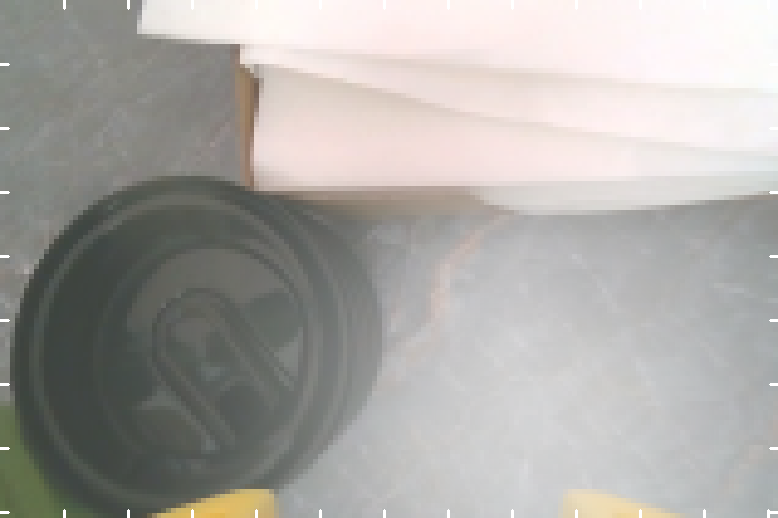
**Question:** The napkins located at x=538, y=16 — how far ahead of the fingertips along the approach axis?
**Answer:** 8.4 cm

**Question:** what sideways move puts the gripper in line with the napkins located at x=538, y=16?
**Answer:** 2.8 cm to the right

